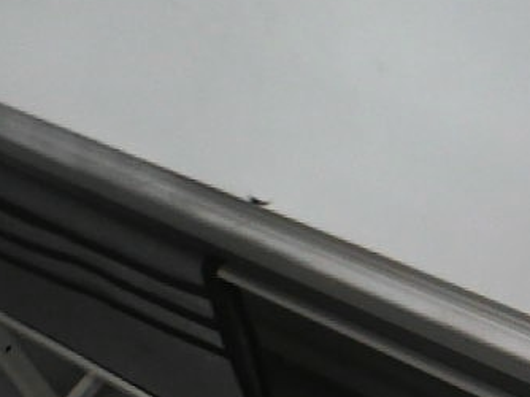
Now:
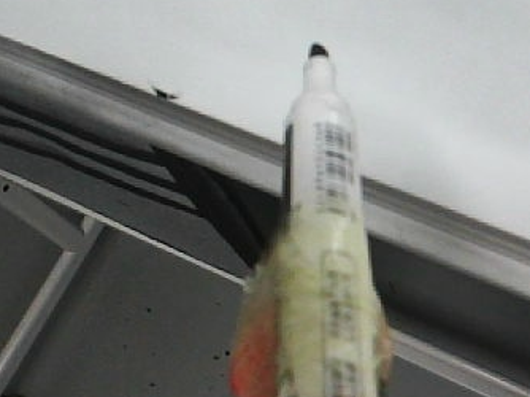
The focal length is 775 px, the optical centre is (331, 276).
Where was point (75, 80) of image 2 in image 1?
[181, 187]
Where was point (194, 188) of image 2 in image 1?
[229, 324]
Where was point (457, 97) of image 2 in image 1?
[507, 204]
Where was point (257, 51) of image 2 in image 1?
[347, 166]
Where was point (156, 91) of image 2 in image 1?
[250, 198]
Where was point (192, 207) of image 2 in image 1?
[221, 346]
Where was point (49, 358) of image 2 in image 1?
out of view
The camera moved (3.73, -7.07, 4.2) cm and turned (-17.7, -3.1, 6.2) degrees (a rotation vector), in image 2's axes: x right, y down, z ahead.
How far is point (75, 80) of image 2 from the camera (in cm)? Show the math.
Same point in image 1: (181, 187)
Lens distortion: small
Without the rotation = (181, 187) rotated by (17.7, 3.1, -6.2) degrees = (190, -54)
Disparity in y = -54 − 80 = -134 px
Pixels from centre = -54 − 276 = -330 px
Depth = (focal length × move down − pixels from centre × move ahead) / disparity = (775 × (-7.07) − (-330) × 4.2) / (-134) = (-5479.25 − (-1386)) / (-134) = -4093.25 / (-134) = 30.5 cm
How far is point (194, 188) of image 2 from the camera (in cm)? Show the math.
Same point in image 1: (229, 324)
Lens distortion: small
Without the rotation = (229, 324) rotated by (17.7, 3.1, -6.2) degrees = (262, 90)
Disparity in y = 90 − 188 = -98 px
Pixels from centre = 90 − 276 = -186 px
Depth = (focal length × move down − pixels from centre × move ahead) / disparity = (775 × (-7.07) − (-186) × 4.2) / (-98) = (-5479.25 − (-781.2)) / (-98) = -4698.05 / (-98) = 47.9 cm
